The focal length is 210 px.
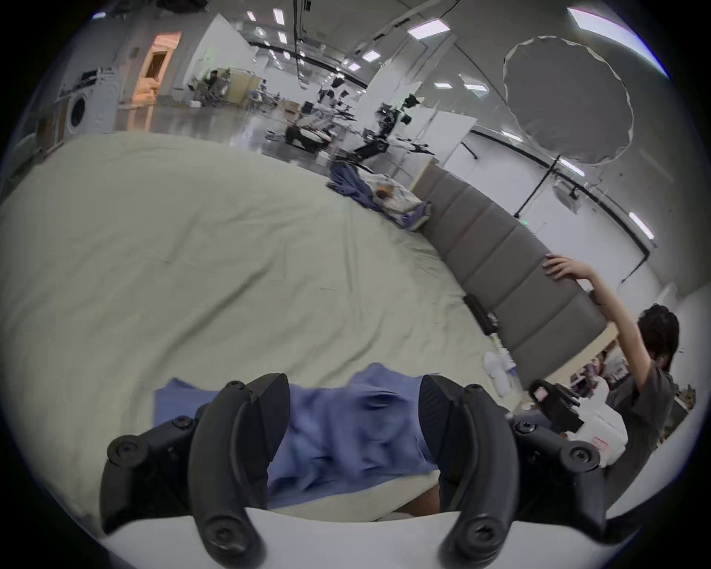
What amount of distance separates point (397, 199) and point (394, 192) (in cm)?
4.7

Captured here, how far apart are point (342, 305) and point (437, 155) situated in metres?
2.970

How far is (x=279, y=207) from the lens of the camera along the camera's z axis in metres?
0.541

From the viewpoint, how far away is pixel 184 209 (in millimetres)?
338

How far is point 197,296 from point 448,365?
484mm

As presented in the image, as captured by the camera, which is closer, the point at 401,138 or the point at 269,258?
the point at 269,258

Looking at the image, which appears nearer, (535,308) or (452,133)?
(535,308)

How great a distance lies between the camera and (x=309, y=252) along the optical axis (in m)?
0.456

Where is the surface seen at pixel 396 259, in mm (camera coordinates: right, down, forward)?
(130, -83, 663)

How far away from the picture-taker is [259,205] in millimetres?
502

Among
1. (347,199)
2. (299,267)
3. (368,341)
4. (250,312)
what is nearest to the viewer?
(250,312)

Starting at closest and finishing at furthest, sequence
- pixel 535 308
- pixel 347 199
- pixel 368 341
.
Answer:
1. pixel 368 341
2. pixel 535 308
3. pixel 347 199

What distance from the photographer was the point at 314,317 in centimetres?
33.3

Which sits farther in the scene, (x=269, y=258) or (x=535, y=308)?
(x=535, y=308)

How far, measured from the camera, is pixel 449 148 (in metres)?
2.235

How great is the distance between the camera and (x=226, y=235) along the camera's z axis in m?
0.356

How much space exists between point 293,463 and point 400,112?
2951 mm

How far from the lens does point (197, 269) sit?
271mm

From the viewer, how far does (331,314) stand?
35.8cm

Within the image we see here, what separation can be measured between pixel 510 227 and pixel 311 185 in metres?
0.829

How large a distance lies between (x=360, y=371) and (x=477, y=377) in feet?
1.094

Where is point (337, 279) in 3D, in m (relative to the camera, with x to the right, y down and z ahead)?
(-0.037, -0.012, 0.437)

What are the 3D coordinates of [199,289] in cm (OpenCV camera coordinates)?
(-22.7, 0.6, 25.1)
